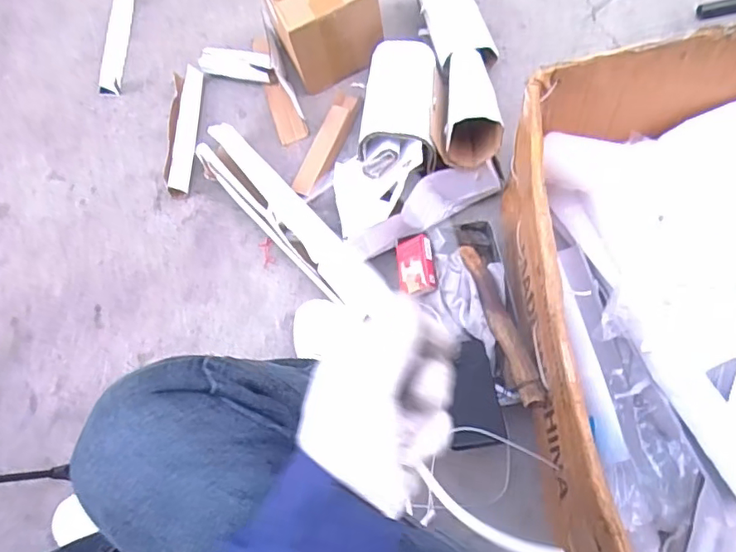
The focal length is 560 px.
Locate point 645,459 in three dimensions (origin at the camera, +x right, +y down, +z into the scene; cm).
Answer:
(32.6, 21.6, 65.8)

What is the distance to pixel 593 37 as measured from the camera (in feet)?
3.22

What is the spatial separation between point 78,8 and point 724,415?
4.239 feet

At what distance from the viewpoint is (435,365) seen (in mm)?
341

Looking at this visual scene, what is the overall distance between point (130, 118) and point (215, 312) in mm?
423

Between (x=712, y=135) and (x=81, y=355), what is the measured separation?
1018mm

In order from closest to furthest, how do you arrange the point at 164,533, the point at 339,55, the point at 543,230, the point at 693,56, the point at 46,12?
the point at 164,533, the point at 543,230, the point at 693,56, the point at 339,55, the point at 46,12

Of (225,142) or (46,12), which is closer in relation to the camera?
(225,142)

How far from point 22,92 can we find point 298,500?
1.13 m

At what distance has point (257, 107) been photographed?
3.423 feet

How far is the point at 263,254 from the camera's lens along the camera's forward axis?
95.7 cm

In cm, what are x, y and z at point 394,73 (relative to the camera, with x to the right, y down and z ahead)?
(4.5, -33.5, 92.5)

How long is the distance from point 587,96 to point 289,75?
1.829 feet

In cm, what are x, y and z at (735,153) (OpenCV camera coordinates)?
(48.6, -16.2, 74.1)

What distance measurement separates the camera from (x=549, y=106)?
2.337ft

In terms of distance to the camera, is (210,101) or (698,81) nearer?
(698,81)

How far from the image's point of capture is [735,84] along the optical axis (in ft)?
2.33

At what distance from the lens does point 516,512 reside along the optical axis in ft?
2.54

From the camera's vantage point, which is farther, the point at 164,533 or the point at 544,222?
the point at 544,222

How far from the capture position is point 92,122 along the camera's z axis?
1.07 metres

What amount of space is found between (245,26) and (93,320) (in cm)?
62.0

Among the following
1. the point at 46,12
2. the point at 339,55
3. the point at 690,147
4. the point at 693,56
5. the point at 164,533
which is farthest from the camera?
the point at 46,12

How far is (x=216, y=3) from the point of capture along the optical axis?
111.1 centimetres
